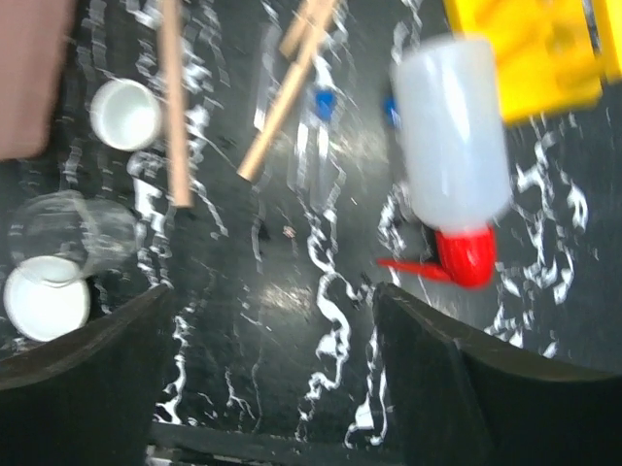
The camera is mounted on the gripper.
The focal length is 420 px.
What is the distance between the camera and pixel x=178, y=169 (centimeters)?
29.9 centimeters
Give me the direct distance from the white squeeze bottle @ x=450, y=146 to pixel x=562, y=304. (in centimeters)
15.1 centimeters
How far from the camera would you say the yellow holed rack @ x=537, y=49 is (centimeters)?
27.9 centimeters
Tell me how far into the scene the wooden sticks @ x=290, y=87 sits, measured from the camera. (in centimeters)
29.1 centimeters
